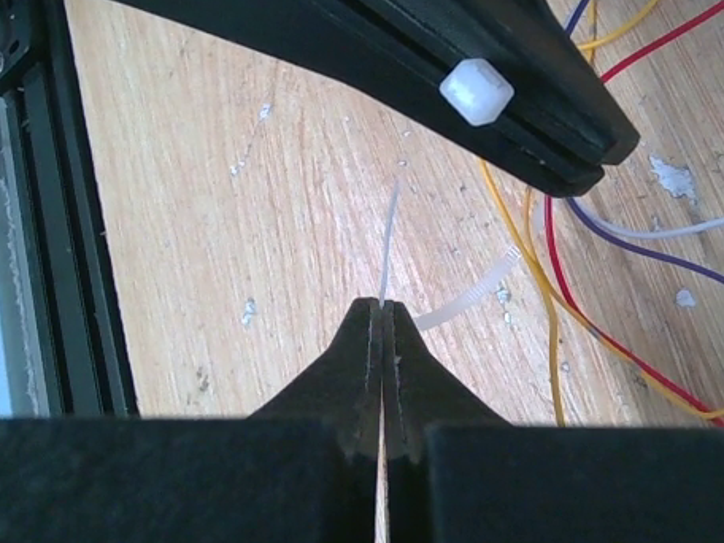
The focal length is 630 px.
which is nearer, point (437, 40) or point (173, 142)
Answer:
point (437, 40)
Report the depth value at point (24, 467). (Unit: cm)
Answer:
3.4 cm
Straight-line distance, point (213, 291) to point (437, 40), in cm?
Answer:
21.3 cm
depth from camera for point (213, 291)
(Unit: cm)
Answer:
27.9 cm
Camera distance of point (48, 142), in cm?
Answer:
35.5 cm
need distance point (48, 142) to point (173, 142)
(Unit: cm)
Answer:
10.1 cm
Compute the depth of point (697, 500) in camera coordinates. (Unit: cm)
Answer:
3.0 cm
